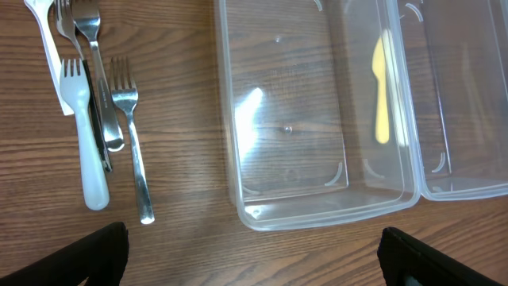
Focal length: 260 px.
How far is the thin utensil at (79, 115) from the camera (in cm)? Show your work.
Actual size ≈ 15.7 cm
Endpoints: (69, 60), (98, 209)
Apparent size = √((98 - 69)² + (209 - 60)²) = 152 px
Distance = focal length · actual size / apparent size = 260 · 15.7 / 152 = 26.9 cm
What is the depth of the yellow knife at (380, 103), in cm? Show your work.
Actual size ≈ 11.6 cm
Endpoints: (378, 39), (382, 143)
Apparent size = √((382 - 378)² + (143 - 39)²) = 104 px
Distance = focal length · actual size / apparent size = 260 · 11.6 / 104 = 29.0 cm
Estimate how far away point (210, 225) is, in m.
0.29
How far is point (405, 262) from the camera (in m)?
0.08
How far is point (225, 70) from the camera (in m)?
0.22
